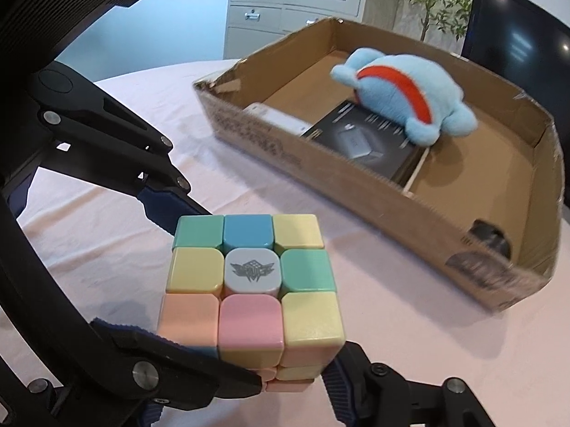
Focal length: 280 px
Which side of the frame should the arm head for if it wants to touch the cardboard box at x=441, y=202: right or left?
Right
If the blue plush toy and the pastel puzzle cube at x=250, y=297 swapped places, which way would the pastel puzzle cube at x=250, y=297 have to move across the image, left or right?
Right
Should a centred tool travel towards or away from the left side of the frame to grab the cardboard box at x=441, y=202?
Away from
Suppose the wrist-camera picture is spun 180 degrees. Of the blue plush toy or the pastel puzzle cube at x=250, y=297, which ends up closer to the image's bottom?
The blue plush toy
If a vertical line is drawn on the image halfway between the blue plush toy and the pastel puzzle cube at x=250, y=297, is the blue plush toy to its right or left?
Right
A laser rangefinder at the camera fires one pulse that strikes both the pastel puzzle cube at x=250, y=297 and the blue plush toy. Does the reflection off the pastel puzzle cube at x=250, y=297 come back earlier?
Yes
